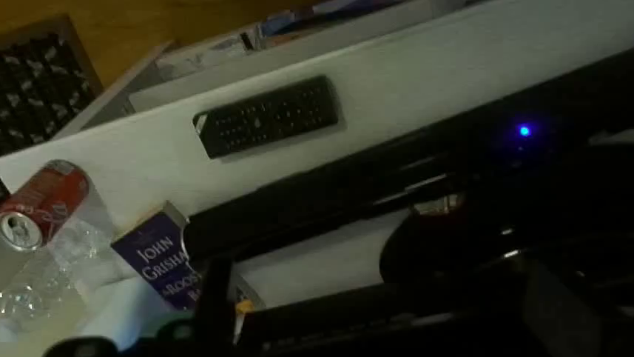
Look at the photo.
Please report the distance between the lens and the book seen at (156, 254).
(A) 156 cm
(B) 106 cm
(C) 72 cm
(C)
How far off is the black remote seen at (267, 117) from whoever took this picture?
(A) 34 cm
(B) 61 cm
(B)
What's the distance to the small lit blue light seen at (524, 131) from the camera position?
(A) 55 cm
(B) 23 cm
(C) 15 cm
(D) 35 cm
(A)
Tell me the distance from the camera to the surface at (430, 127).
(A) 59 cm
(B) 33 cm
(A)
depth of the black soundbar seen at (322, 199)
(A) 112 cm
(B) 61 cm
(B)
